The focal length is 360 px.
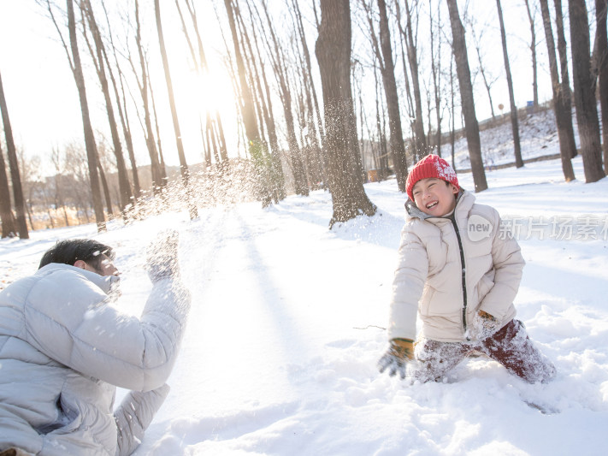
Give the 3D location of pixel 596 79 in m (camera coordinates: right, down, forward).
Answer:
(6.12, -3.11, 7.32)

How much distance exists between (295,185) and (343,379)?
1783cm

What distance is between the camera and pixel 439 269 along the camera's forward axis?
1896 millimetres

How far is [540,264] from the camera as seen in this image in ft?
11.4

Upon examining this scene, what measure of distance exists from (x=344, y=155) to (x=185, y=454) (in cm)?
532

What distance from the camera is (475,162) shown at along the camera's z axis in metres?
9.84

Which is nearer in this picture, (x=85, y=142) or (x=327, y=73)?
(x=327, y=73)

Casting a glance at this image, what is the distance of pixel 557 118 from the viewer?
10255mm

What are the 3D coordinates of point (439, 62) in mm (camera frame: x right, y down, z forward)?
(7421, -9058, 19469)

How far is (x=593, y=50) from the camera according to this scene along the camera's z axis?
768cm

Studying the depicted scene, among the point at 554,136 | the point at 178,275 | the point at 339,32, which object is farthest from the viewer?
the point at 554,136

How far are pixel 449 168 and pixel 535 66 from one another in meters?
18.3

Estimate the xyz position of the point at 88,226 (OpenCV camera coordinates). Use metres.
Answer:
(-12.33, -0.10, 20.95)

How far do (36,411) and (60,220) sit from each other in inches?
1867

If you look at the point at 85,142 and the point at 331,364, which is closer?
the point at 331,364

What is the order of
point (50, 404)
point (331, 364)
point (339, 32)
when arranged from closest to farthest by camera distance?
point (50, 404) < point (331, 364) < point (339, 32)

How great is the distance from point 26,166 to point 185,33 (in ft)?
88.7

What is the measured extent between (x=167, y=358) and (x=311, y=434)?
30.8 inches

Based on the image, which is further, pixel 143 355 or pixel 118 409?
pixel 118 409

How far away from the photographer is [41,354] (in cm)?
121

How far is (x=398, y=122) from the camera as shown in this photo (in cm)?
982

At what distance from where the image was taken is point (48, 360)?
122 cm

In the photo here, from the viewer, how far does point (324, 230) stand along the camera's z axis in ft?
21.8
